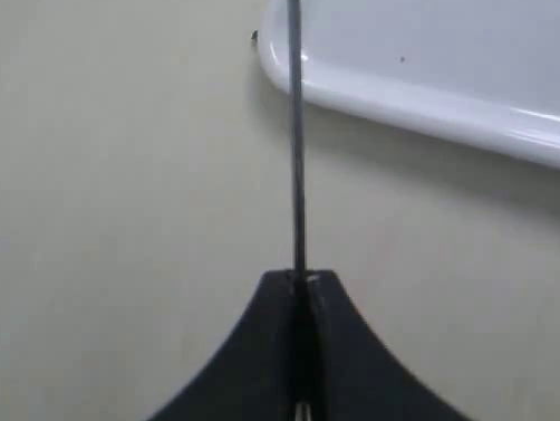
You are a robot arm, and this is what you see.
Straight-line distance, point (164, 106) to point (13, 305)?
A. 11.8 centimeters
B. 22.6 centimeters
A
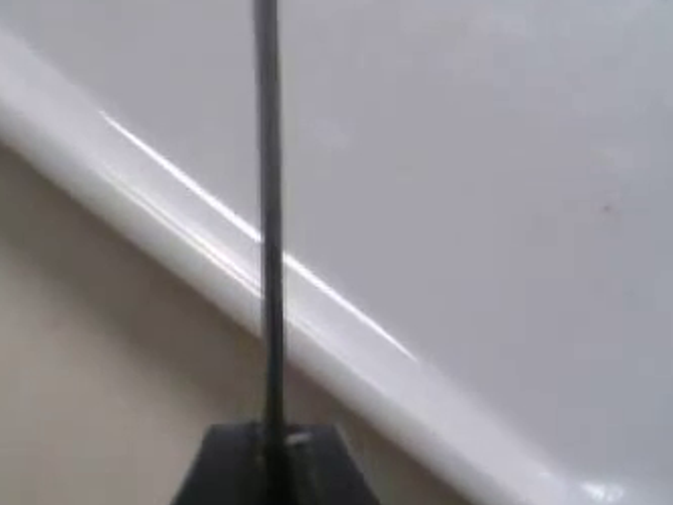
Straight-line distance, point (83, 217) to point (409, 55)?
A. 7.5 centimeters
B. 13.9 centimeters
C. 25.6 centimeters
A
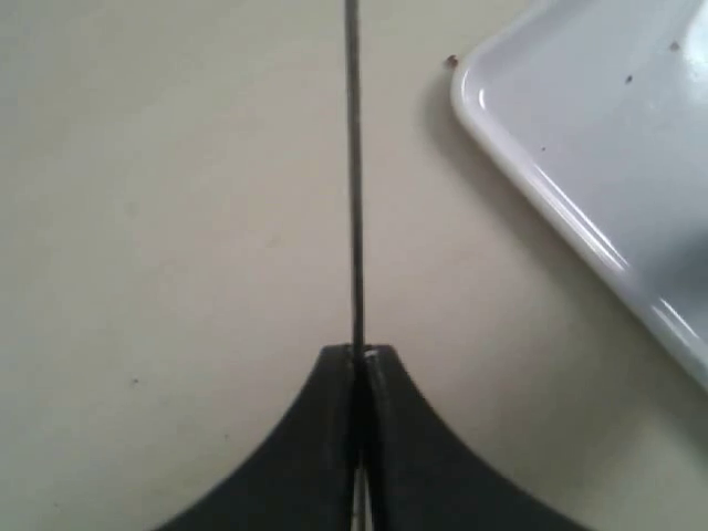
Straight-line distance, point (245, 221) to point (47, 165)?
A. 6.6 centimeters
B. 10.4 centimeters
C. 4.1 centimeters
B
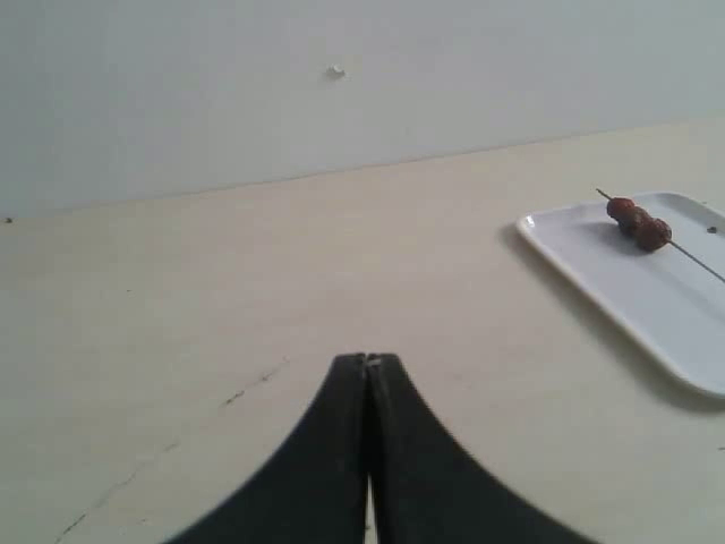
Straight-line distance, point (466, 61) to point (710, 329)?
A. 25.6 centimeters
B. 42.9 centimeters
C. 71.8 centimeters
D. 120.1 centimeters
B
